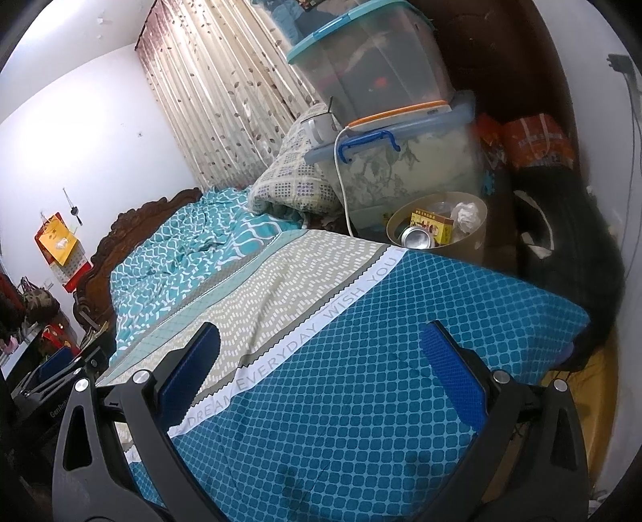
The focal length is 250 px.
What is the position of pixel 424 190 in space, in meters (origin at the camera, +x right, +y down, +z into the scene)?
(0.244, -0.158, 0.531)

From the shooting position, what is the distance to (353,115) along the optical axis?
0.57m

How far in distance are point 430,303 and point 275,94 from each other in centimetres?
146.5

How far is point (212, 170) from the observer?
2.13m

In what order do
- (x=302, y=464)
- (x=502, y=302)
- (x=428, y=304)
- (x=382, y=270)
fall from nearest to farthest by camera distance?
(x=302, y=464)
(x=502, y=302)
(x=428, y=304)
(x=382, y=270)

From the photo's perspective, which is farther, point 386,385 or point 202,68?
point 202,68

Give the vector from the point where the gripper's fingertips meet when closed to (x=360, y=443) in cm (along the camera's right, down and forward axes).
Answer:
(3.5, 13.0, 4.6)

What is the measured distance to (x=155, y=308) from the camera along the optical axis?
0.86 meters

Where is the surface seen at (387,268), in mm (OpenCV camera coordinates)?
(102, 17, 372)

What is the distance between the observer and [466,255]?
0.38 m

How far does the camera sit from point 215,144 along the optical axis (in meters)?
1.81

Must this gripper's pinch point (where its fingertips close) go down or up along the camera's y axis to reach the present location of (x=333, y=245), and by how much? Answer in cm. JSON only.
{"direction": "up", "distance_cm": 6.2}

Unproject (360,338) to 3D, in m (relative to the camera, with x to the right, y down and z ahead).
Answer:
(0.048, 0.096, 0.285)

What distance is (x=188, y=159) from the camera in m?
2.16

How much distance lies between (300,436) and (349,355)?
0.362 ft

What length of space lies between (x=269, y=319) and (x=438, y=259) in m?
0.29

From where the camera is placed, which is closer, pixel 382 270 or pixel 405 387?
pixel 405 387

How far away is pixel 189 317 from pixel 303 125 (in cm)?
59.0

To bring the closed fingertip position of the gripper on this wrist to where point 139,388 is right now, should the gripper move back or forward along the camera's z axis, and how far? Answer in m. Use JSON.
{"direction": "back", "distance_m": 0.073}

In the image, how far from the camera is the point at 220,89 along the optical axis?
1.40 metres

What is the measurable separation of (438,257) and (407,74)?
0.43m

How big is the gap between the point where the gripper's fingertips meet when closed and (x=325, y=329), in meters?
0.21

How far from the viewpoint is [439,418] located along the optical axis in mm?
163

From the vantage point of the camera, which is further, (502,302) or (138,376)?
(502,302)

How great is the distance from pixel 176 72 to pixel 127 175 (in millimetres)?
1078

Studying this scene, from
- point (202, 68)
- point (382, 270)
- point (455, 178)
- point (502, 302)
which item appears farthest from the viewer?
point (202, 68)

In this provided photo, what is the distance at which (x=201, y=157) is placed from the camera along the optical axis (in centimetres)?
207.3
